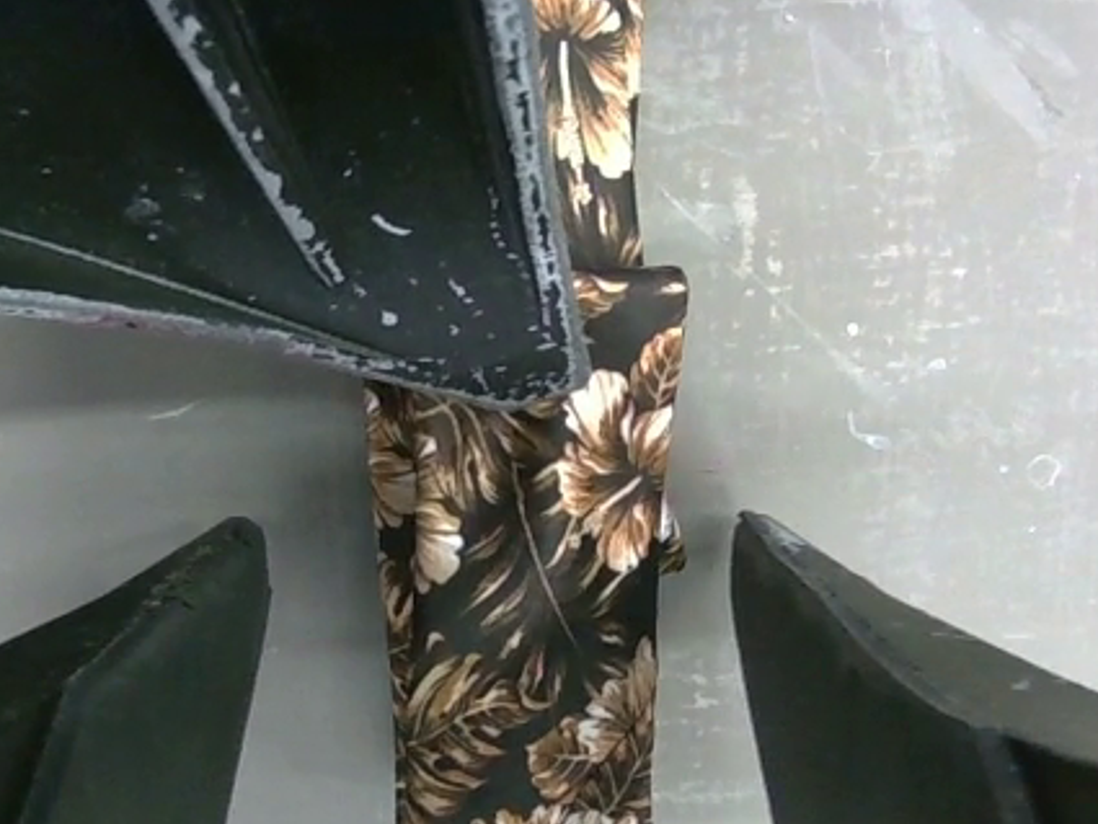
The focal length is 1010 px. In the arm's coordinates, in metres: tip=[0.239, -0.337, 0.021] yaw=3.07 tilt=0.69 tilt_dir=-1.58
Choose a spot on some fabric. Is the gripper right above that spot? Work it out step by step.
Fabric: pixel (530, 541)
Spot straight below the gripper: (495, 542)
Offset right in the picture ≈ 0.006 m
Offset up in the picture ≈ 0.003 m
Picture right, in the arm's axes = (cos(yaw), sin(yaw)) = (cos(3.07), sin(3.07)) = (-0.997, 0.072)
Picture up, in the arm's axes = (-sin(yaw), cos(yaw)) = (-0.072, -0.997)
Move = offset right × picture right + offset up × picture up = 0.006 × (-0.997, 0.072) + 0.003 × (-0.072, -0.997) = (-0.006, -0.003) m
Goal = tip + move = (0.239, -0.337) + (-0.006, -0.003) = (0.233, -0.340) m
Distance to move = √((-0.006)² + (-0.003)²) = 0.007 m
Lined up (within 0.02 m)? 0.007 < 0.02, so yes
